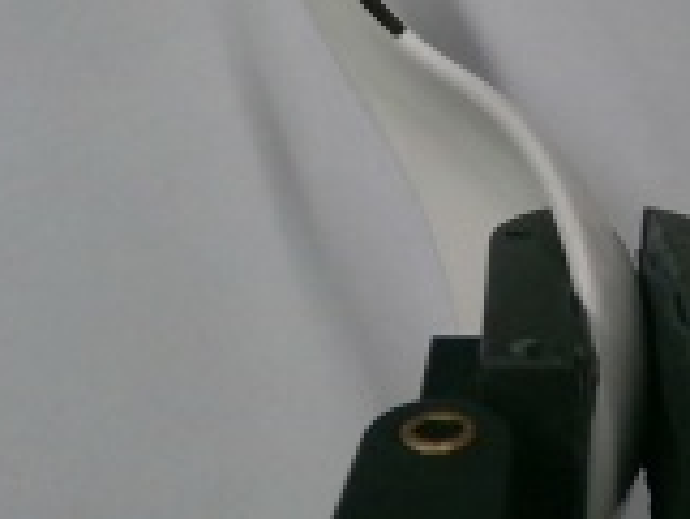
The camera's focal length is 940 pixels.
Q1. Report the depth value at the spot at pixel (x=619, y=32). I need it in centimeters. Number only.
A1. 17.4

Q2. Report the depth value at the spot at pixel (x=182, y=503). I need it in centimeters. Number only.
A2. 15.7

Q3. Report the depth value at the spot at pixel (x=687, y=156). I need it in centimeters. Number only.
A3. 15.9

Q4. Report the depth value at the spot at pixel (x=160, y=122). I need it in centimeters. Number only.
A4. 19.2

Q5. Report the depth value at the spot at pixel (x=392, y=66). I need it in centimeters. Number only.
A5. 12.3

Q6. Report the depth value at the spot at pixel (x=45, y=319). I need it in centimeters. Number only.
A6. 17.8

